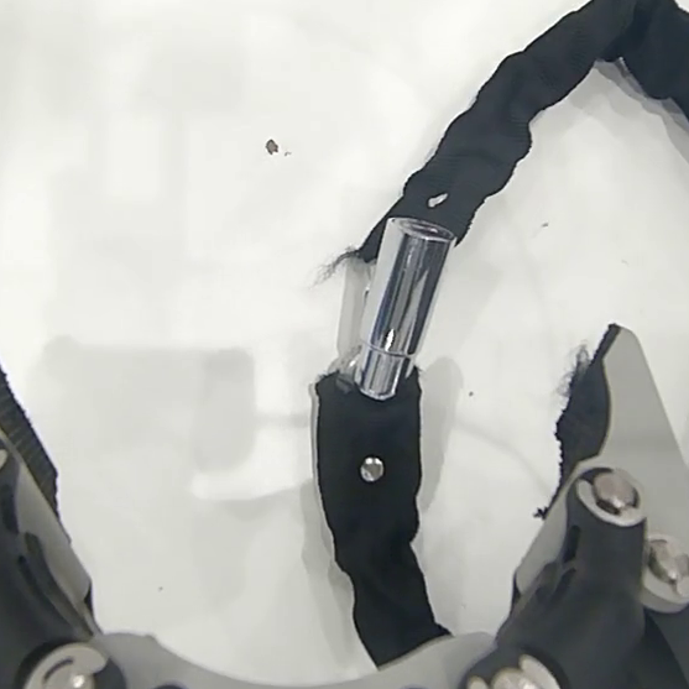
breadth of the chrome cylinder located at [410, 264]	1.8 cm
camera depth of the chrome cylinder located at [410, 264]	15.5 cm
